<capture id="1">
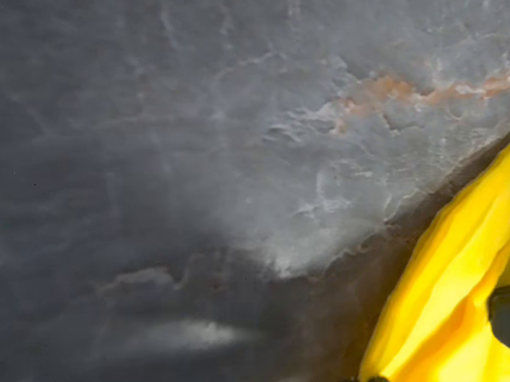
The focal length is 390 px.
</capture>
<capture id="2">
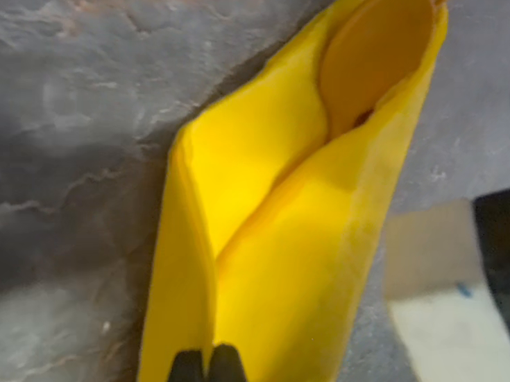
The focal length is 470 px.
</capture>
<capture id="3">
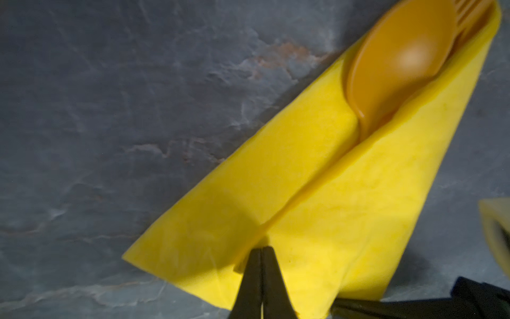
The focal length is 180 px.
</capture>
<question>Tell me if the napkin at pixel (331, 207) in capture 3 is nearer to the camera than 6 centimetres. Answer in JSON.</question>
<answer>{"result": false}</answer>
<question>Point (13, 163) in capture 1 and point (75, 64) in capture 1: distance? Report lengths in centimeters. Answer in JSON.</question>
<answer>{"result_cm": 1.7}</answer>
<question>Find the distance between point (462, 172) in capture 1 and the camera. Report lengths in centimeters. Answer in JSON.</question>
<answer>{"result_cm": 11.5}</answer>
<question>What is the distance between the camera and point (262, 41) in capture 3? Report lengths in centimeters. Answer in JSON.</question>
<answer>{"result_cm": 7.0}</answer>
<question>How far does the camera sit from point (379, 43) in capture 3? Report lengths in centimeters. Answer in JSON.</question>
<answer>{"result_cm": 7.5}</answer>
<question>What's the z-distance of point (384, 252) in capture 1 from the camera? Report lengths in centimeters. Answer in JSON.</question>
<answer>{"result_cm": 10.9}</answer>
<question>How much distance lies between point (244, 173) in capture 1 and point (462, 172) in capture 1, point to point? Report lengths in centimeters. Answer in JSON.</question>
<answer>{"result_cm": 7.4}</answer>
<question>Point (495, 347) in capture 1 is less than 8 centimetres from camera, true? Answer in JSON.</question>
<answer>{"result": false}</answer>
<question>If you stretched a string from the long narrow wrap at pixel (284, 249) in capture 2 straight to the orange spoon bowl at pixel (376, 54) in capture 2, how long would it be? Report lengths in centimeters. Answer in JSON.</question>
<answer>{"result_cm": 6.5}</answer>
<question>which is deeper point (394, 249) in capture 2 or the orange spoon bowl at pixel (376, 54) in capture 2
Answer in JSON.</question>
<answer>{"result": "orange spoon bowl at pixel (376, 54) in capture 2"}</answer>
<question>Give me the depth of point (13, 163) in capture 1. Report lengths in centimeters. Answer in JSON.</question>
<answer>{"result_cm": 7.2}</answer>
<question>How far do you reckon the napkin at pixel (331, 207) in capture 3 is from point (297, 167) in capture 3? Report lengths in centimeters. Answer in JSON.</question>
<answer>{"result_cm": 3.0}</answer>
